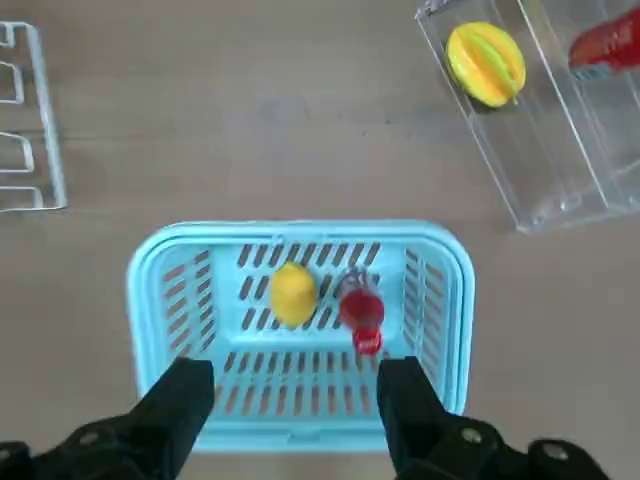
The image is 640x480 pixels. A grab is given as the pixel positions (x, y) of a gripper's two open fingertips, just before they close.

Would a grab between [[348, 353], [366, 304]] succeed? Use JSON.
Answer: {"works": true}

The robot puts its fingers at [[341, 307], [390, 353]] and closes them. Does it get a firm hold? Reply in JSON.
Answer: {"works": true}

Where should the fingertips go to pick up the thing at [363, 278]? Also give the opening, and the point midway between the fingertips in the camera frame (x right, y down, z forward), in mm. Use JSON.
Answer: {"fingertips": [[331, 319], [399, 342]], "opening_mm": 73, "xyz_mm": [42, 87, 387]}

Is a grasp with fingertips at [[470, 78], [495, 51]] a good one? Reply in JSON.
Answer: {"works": false, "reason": "too_narrow"}

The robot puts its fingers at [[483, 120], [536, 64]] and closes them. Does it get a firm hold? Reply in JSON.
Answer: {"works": false, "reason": "slips"}

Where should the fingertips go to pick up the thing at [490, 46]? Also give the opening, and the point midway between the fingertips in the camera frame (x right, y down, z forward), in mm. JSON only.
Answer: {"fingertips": [[458, 97], [507, 31]], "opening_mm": 90, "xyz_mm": [187, -210, 449]}

